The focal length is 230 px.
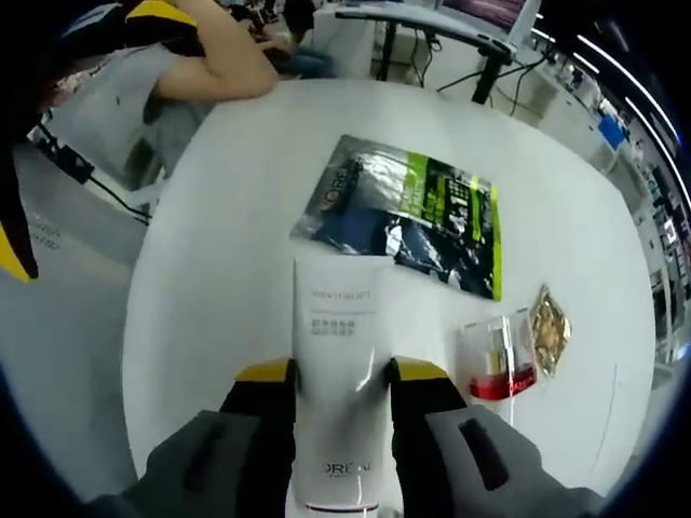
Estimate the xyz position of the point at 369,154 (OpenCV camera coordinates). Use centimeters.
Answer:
(2.5, -9.3, 18.7)

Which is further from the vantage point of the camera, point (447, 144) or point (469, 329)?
point (447, 144)

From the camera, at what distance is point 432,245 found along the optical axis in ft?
0.507

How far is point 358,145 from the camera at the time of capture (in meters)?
0.193

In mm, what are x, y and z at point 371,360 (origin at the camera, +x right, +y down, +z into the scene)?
(18, 60, 126)

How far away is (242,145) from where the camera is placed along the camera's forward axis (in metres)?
0.196

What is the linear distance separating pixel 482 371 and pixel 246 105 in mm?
364

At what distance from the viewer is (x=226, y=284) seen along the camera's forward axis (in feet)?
0.464

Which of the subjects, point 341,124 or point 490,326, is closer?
point 490,326

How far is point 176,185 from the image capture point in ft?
0.579

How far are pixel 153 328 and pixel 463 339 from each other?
0.223 meters

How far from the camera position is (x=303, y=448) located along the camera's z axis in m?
0.103

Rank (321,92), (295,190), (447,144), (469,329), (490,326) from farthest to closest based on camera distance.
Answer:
(321,92) → (447,144) → (295,190) → (469,329) → (490,326)

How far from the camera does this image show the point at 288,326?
0.436ft

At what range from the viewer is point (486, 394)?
9.5 cm

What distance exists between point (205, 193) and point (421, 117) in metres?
0.253

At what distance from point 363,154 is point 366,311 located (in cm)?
13.4
